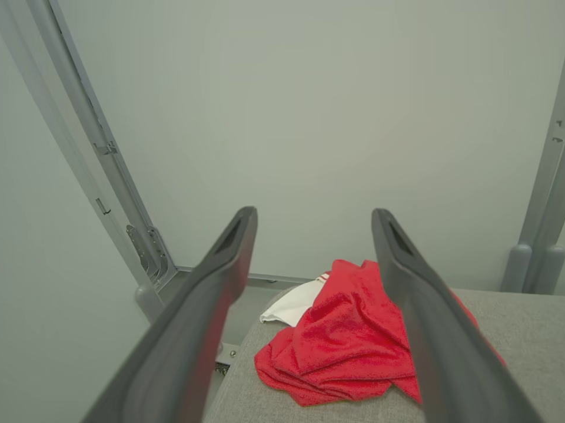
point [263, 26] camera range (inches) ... 20.3
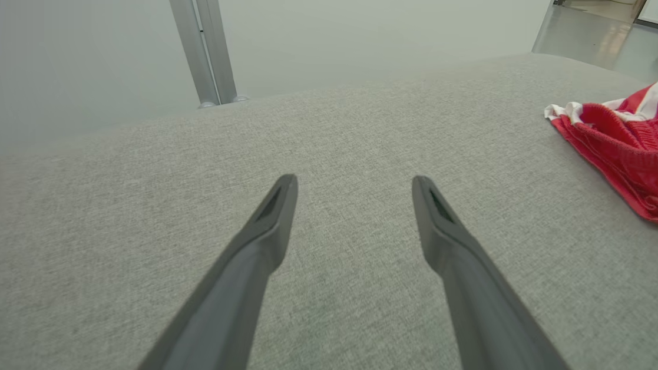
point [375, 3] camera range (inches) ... 23.7
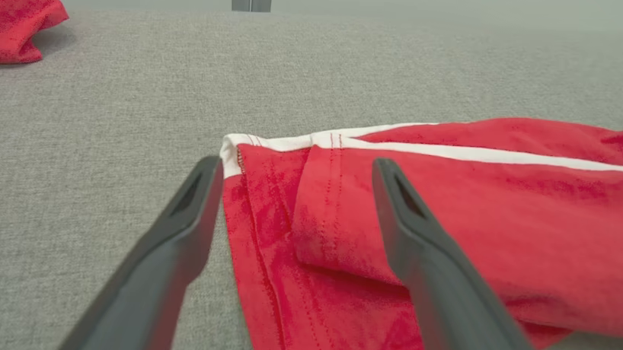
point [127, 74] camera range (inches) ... 9.5
